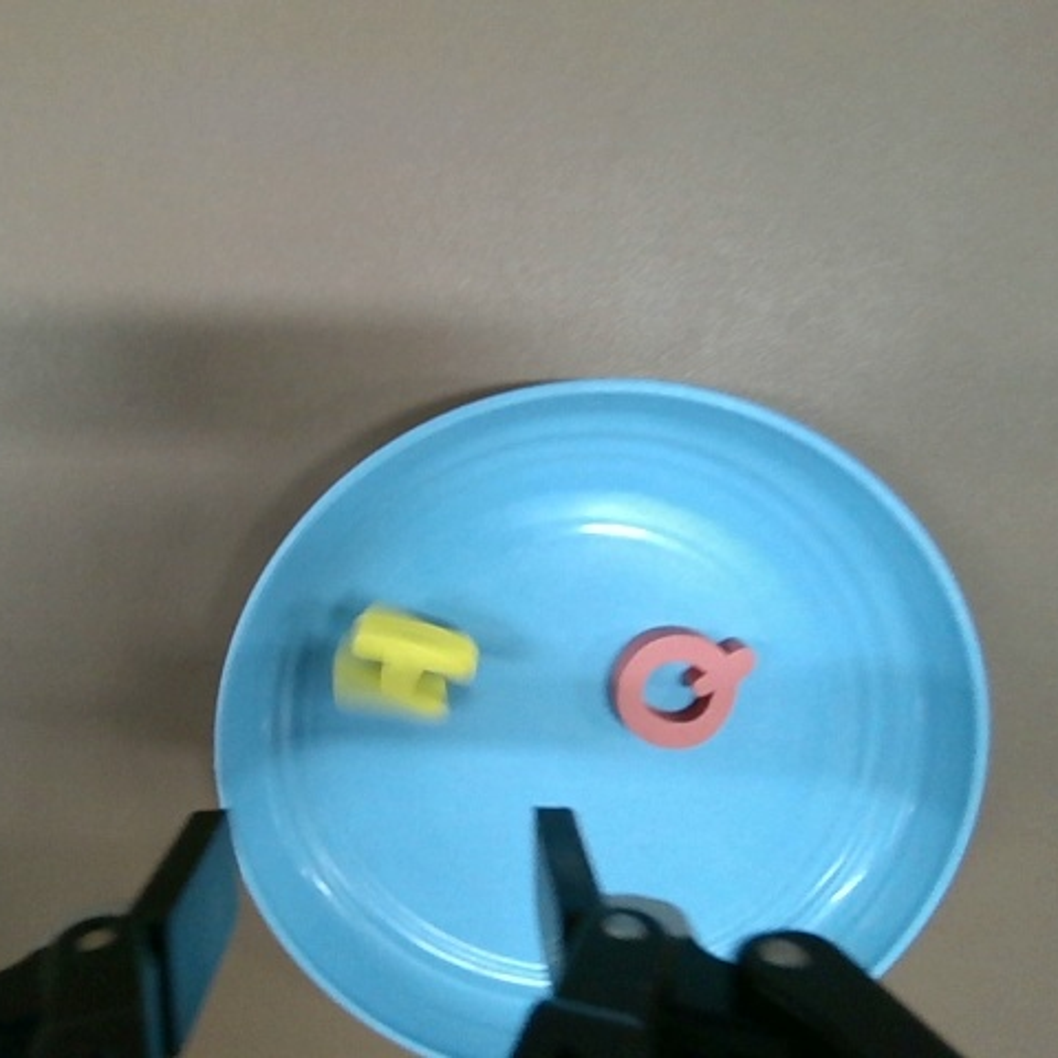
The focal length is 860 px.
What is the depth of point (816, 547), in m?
0.22
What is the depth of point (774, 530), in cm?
22.1
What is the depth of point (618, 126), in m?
0.21
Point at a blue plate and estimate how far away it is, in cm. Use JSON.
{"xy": [558, 519], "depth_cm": 22.5}
